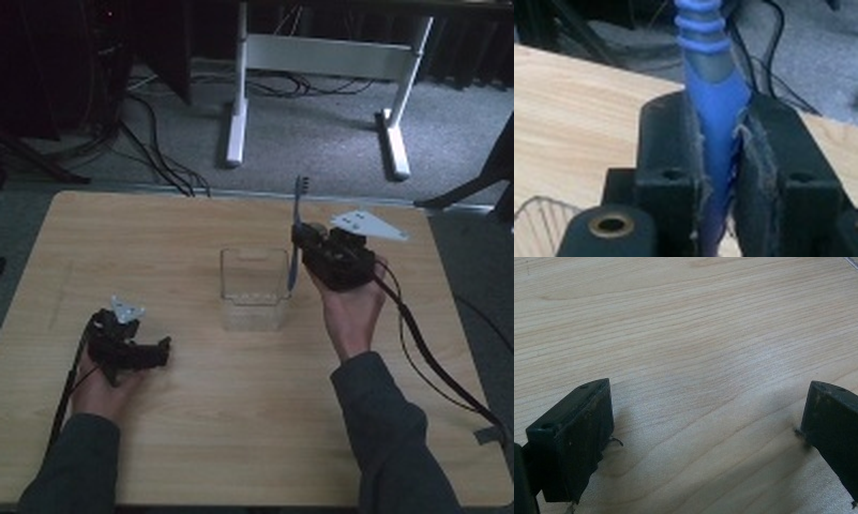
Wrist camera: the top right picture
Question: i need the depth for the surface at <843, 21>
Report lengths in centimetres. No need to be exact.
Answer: 178cm

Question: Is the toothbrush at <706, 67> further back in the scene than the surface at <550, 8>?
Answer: No

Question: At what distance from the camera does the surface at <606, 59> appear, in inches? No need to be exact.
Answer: 65in

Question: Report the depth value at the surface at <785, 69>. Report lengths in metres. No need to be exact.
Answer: 1.59m

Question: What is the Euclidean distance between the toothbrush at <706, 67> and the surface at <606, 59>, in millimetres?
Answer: 1576mm

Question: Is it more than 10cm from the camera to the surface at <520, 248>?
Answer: Yes

